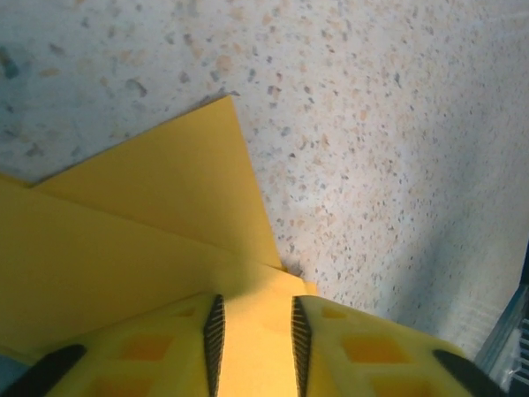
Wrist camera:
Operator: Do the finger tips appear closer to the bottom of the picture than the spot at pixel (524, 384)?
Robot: no
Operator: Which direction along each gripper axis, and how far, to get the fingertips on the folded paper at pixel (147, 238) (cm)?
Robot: 2.5 centimeters to the left; 2.7 centimeters up; 0.4 centimeters back
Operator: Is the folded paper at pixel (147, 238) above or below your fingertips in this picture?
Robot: above
